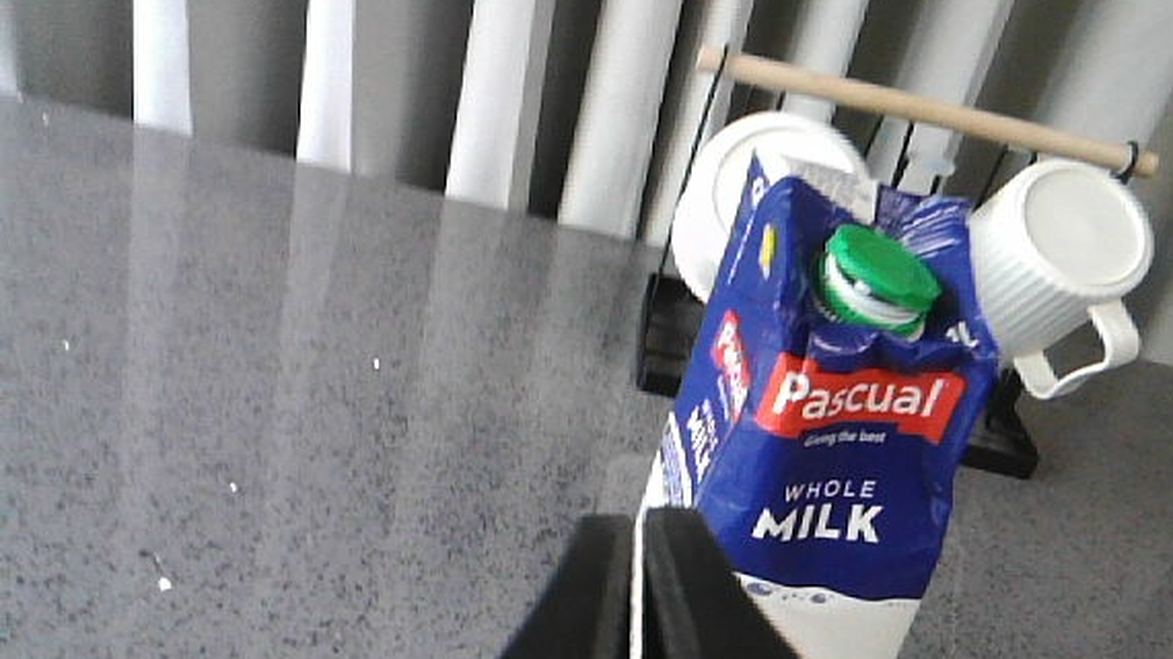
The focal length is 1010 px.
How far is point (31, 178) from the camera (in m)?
0.599
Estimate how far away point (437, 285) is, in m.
0.602
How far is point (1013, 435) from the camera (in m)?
0.579
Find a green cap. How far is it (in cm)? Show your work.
Pixel: (875, 276)
Edge pixels: (822, 256), (931, 310)
Size in the image = √((931 - 822)² + (310 - 256)²) = 122 px
True size ≈ 2.9 cm
Depth = focal length × true size / size in the image = 1010 × 2.9 / 122 = 24.0 cm
